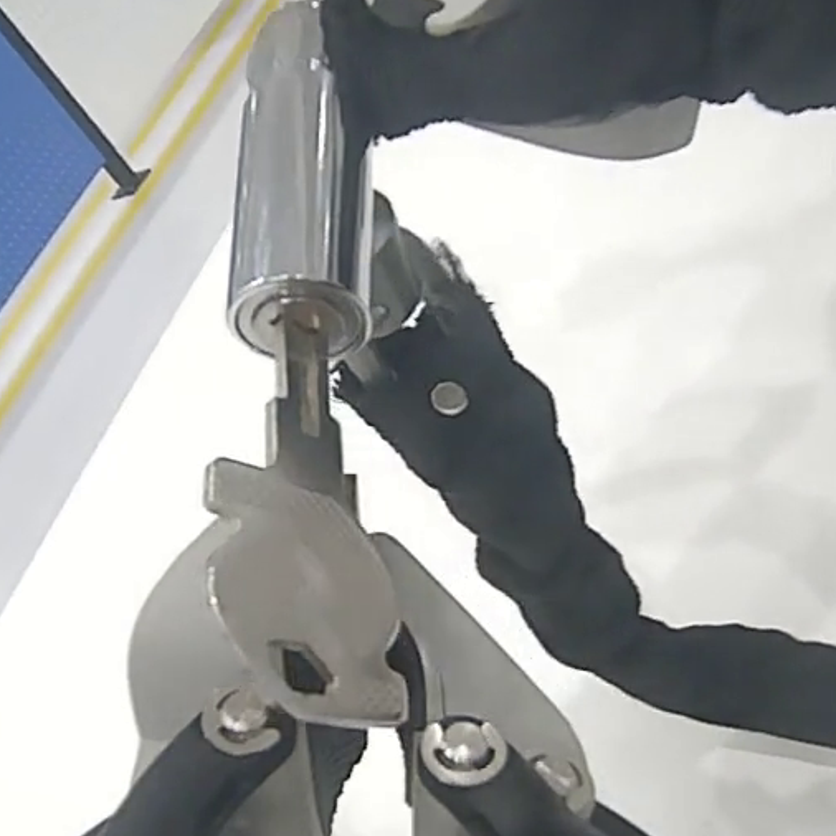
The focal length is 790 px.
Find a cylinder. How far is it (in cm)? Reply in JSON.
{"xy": [301, 212], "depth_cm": 9.9}
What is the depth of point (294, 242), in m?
0.098
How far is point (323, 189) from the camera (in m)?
0.100
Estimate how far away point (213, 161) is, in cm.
262.9
